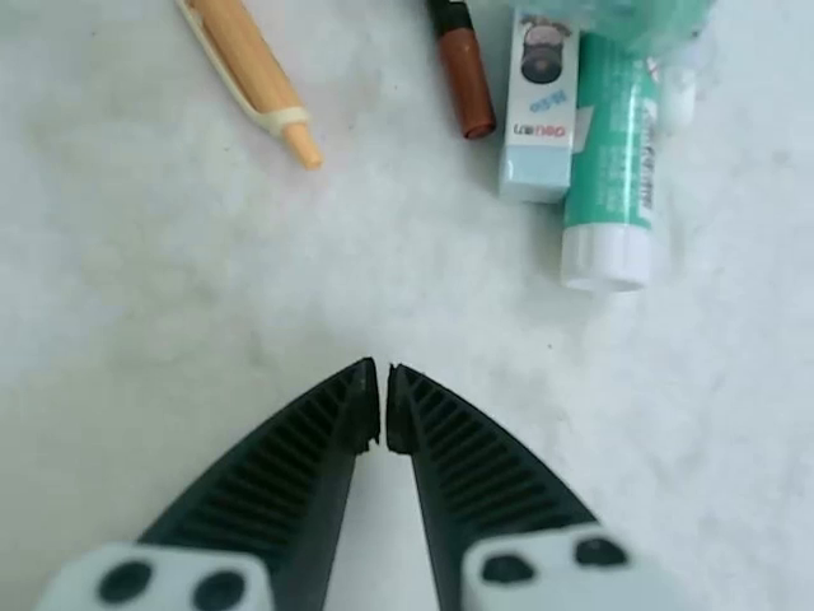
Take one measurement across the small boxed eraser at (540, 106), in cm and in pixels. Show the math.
Physical size ≈ 1.5 cm
Endpoints: (506, 103), (575, 109)
Apparent size = √((575 − 506)² + (109 − 103)²) = 69 px
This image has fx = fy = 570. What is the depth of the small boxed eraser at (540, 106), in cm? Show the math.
Distance from the camera = focal length × physical size / apparent size = 570 × 1.5 / 69 = 12.4 cm
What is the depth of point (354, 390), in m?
0.12
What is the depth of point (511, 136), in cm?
12.5
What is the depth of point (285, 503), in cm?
8.9
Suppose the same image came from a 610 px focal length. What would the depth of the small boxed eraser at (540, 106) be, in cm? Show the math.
Distance from the camera = focal length × physical size / apparent size = 610 × 1.5 / 69 = 13.3 cm
